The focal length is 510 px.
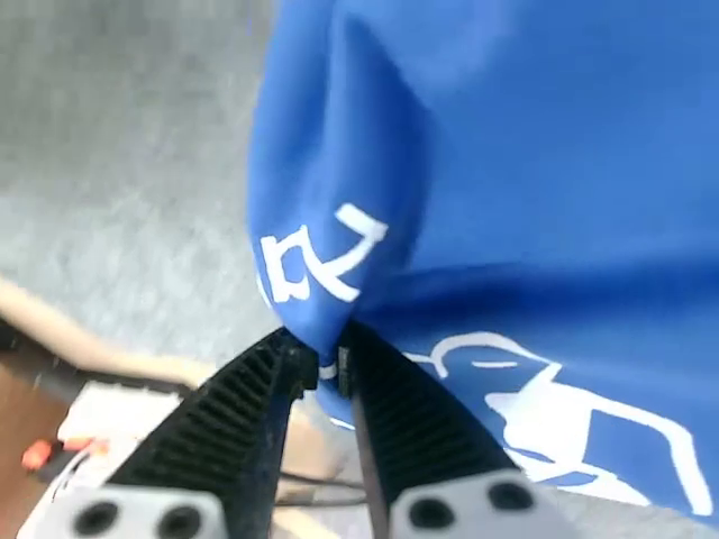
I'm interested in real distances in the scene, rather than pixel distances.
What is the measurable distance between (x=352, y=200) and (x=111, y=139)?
0.229 ft

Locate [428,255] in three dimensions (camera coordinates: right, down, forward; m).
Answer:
(0.019, -0.002, 0.131)

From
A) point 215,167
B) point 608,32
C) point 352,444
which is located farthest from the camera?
point 352,444

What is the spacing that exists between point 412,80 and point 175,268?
4.19 inches

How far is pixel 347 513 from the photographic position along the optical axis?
0.988 feet

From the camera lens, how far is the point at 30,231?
174 mm

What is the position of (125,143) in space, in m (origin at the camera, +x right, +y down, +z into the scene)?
(-0.061, -0.032, 0.136)

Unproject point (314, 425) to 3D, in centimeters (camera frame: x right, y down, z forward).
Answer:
(-1.8, 7.4, 23.5)

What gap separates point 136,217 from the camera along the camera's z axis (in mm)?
156

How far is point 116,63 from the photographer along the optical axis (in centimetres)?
12.0

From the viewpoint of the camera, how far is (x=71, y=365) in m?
0.241

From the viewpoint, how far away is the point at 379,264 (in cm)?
13.0

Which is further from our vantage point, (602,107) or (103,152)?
(103,152)

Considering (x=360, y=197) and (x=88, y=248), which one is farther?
(x=88, y=248)

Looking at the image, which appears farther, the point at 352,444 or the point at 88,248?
the point at 352,444

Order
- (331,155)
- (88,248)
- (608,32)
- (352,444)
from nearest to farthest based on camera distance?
(608,32)
(331,155)
(88,248)
(352,444)

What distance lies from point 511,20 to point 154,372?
7.95 inches

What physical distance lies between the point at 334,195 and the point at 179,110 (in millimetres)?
45

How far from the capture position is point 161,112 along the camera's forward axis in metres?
0.127

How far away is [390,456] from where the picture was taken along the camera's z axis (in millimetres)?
88

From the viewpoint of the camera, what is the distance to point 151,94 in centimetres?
12.4

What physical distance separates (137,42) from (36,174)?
6.4cm

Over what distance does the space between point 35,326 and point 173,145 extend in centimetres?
13.8
